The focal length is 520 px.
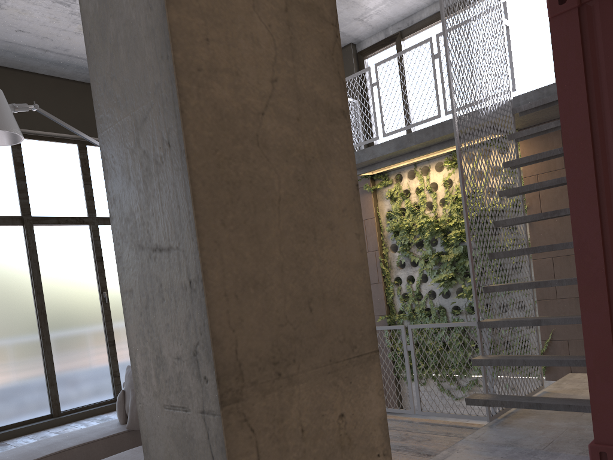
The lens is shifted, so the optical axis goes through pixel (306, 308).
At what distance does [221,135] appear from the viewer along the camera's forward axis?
105 centimetres

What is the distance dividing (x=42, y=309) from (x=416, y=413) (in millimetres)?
5789

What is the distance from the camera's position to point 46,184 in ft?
25.8

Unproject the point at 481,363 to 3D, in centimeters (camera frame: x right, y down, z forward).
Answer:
(147, 45, 441)

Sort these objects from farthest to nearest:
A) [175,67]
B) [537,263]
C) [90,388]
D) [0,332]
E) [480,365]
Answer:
[90,388]
[0,332]
[537,263]
[480,365]
[175,67]

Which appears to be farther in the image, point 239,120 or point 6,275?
point 6,275

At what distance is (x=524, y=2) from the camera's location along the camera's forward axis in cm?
636

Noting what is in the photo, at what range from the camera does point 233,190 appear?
107cm

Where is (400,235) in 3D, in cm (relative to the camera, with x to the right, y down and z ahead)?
(141, -111, 785)

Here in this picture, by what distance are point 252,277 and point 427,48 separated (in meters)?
7.37

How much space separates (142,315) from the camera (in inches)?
46.2

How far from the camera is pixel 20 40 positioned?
22.1ft

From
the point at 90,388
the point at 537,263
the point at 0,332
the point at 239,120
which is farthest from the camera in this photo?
the point at 90,388

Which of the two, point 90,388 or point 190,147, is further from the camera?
point 90,388

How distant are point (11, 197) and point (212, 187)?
7.73m

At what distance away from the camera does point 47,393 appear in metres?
7.68

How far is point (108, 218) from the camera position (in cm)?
848

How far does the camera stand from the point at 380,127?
7.97 metres

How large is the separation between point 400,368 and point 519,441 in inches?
157

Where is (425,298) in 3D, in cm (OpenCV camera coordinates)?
(175, -16, 774)

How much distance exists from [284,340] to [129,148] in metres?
0.53

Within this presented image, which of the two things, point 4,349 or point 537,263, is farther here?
point 4,349

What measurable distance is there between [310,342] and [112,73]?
0.73 metres
